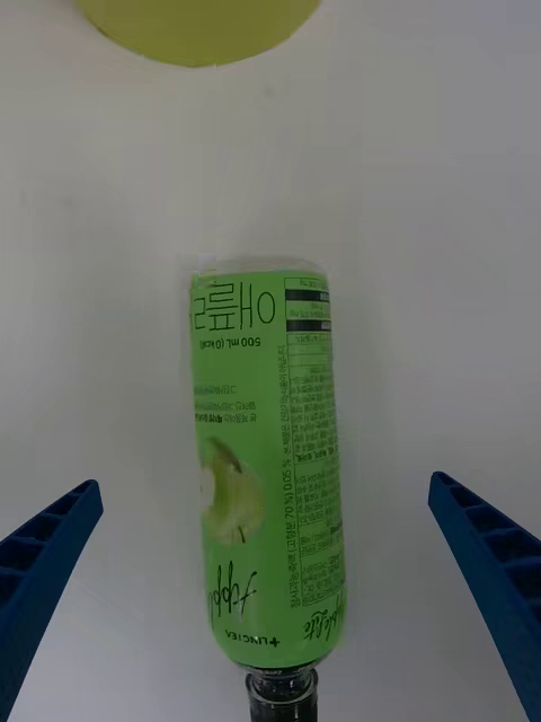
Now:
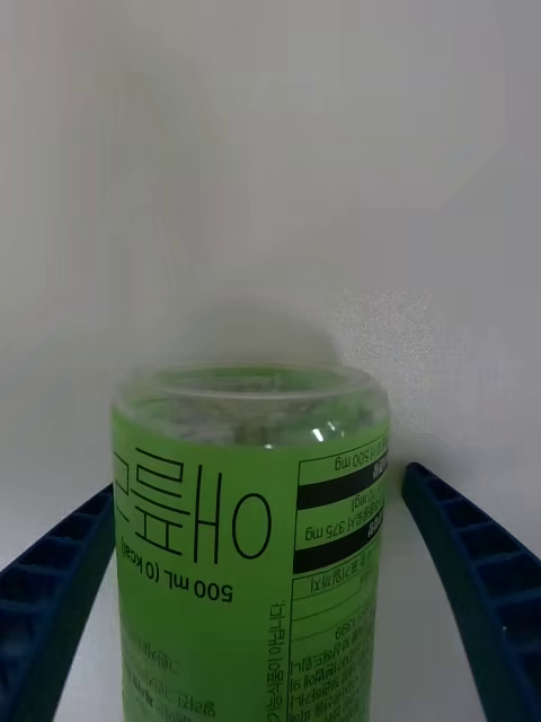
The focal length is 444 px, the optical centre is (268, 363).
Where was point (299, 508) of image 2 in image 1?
[286, 299]
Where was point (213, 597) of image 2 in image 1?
[251, 344]
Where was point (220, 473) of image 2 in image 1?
[250, 283]
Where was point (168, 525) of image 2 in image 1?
[227, 315]
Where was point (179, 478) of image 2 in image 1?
[232, 291]
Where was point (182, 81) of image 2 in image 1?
[203, 146]
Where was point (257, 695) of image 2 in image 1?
[275, 394]
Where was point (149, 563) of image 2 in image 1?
[218, 340]
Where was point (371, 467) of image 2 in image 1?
[318, 292]
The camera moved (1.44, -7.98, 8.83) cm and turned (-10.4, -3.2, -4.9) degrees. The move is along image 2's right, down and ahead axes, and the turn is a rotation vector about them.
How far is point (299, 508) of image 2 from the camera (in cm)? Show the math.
In image 1: (286, 299)
Lens distortion: small
Without the rotation = (286, 299) rotated by (10.4, 3.2, 4.9) degrees = (322, 216)
Disparity in y = 216 - 508 = -292 px
Pixels from centre = 216 - 363 = -147 px
Depth = (focal length * move down - pixels from centre * move ahead) / disparity = (444 * (-7.98) - (-147) * 8.83) / (-292) = (-3543.12 - (-1298.01)) / (-292) = -2245.11 / (-292) = 7.7 cm
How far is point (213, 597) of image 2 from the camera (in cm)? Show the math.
In image 1: (251, 344)
Lens distortion: small
Without the rotation = (251, 344) rotated by (10.4, 3.2, 4.9) degrees = (281, 261)
Disparity in y = 261 - 597 = -336 px
Pixels from centre = 261 - 363 = -102 px
Depth = (focal length * move down - pixels from centre * move ahead) / disparity = (444 * (-7.98) - (-102) * 8.83) / (-336) = (-3543.12 - (-900.66)) / (-336) = -2642.46 / (-336) = 7.9 cm
